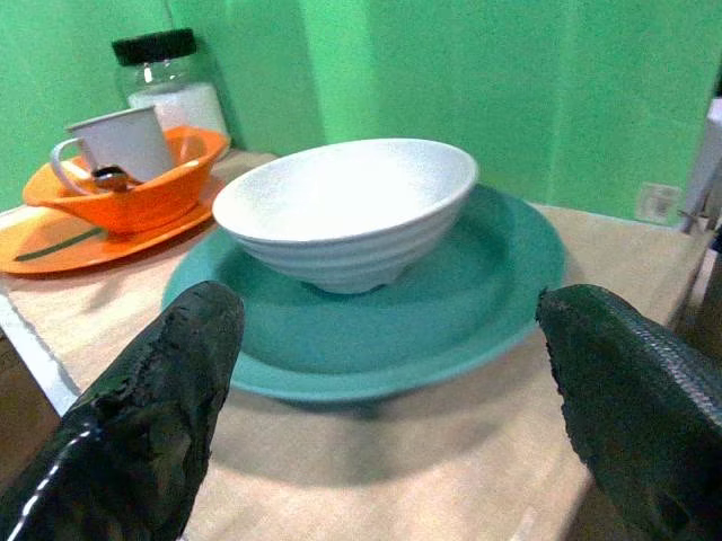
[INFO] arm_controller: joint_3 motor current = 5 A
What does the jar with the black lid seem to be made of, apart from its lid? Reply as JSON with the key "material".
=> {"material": "clear glass or plastic"}
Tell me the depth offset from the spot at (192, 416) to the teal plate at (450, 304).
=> About 16.7 centimetres.
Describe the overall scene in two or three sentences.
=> Several dishes are set out on a light tabletop in front of a green backdrop. A white bowl rests on a teal plate in the middle, and to the left an orange bowl holding a pale mug sits on an orange plate. A clear jar with a black lid stands behind them, and two dark gripper fingers reach in from the bottom.
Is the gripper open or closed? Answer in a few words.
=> It is open.
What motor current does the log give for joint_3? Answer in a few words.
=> 5 A
